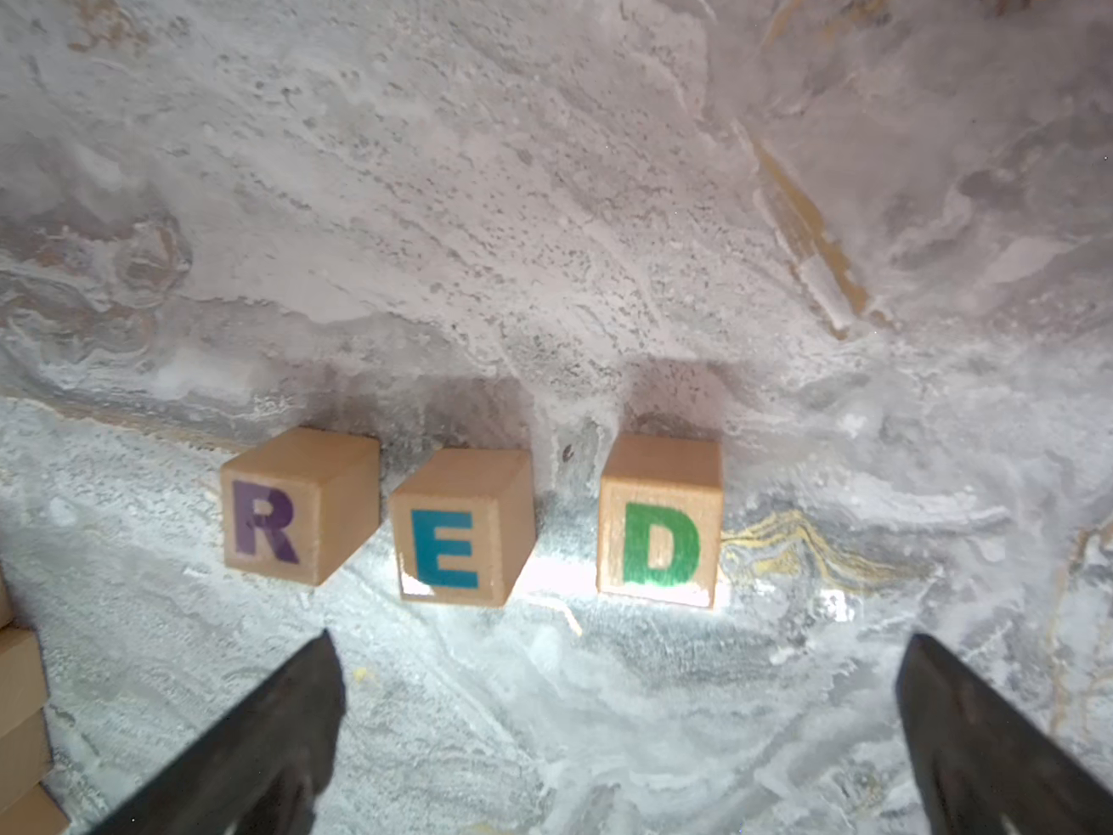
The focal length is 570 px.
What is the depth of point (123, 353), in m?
0.185
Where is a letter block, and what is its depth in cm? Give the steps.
Pixel: (664, 476)
Edges: (600, 513), (721, 525)
Size in the image = √((721 − 600)² + (525 − 513)²) = 122 px
Actual size ≈ 2.9 cm
Distance from the camera = focal length × actual size ÷ size in the image = 570 × 2.9 ÷ 122 = 13.5 cm
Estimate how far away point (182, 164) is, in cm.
16.9
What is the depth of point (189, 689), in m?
0.208
